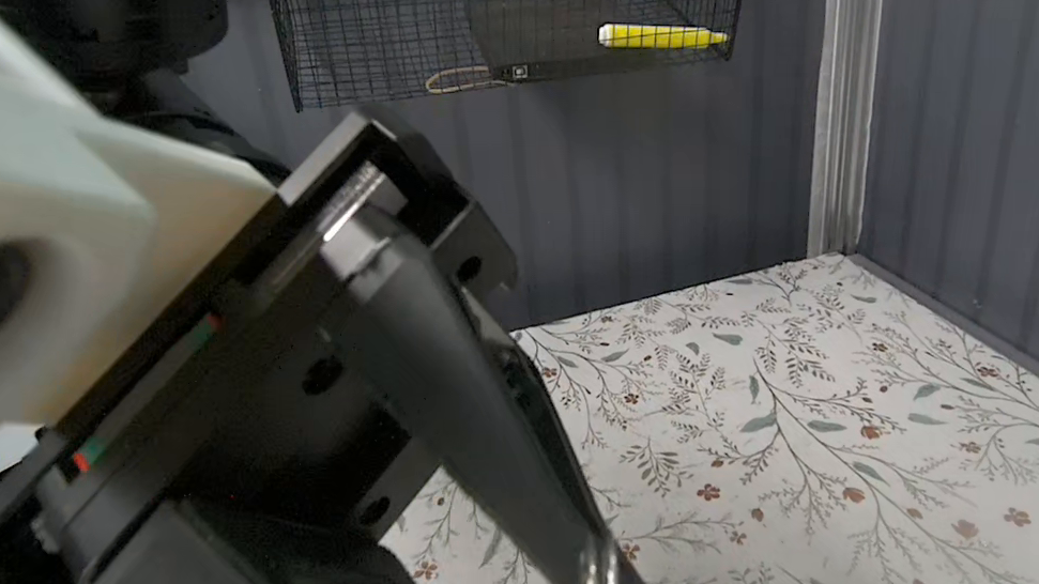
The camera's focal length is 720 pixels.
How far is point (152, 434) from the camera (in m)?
0.118
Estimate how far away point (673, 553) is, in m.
0.494
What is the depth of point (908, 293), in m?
0.787
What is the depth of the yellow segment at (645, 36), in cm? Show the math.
Actual size ~ 11.4 cm
Endpoints: (598, 35), (728, 39)
Size in pixels = sqrt((728 - 598)**2 + (39 - 35)**2) = 130 px
Distance = focal length * actual size / size in pixels = 720 * 11.4 / 130 = 63.1 cm
